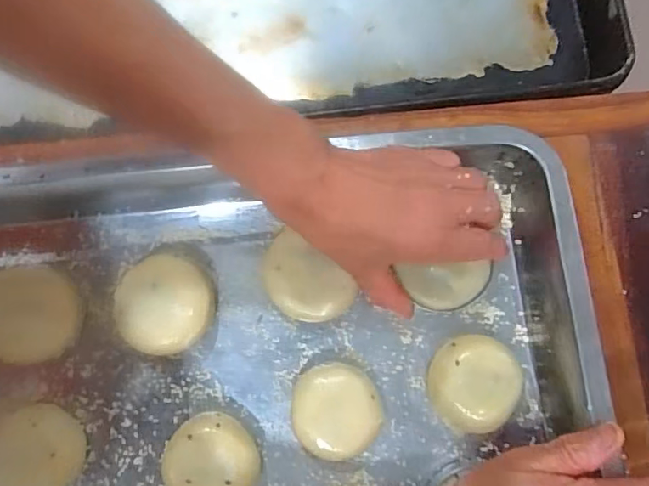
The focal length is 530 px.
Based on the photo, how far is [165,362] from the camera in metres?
0.334

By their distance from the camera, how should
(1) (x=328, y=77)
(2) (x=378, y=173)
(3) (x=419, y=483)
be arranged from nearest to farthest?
1. (2) (x=378, y=173)
2. (3) (x=419, y=483)
3. (1) (x=328, y=77)

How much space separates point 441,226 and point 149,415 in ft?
0.703

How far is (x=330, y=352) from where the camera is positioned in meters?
0.335

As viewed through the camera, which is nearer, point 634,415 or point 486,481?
point 486,481

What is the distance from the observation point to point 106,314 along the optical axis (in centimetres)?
34.0

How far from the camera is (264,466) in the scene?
0.324 meters

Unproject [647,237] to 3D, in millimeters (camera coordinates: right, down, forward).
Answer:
(233, -4, 378)

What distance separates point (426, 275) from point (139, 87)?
19.2cm

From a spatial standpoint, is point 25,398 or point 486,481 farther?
point 25,398

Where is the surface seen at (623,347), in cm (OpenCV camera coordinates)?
(20.7, 7.2, 36.3)

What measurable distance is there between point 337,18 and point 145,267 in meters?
0.295

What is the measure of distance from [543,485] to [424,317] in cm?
11.4

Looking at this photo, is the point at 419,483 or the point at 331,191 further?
the point at 419,483

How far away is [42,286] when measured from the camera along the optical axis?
327mm

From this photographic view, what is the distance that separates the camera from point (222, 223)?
349mm

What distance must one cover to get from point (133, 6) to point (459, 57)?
330 mm

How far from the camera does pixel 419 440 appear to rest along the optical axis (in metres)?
0.326

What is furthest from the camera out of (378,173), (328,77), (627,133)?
(328,77)

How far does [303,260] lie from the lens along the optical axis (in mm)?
325

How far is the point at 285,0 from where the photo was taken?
484mm

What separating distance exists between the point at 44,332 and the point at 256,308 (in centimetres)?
13.0

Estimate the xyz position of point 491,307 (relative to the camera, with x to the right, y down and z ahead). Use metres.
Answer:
(0.108, 0.042, 0.340)
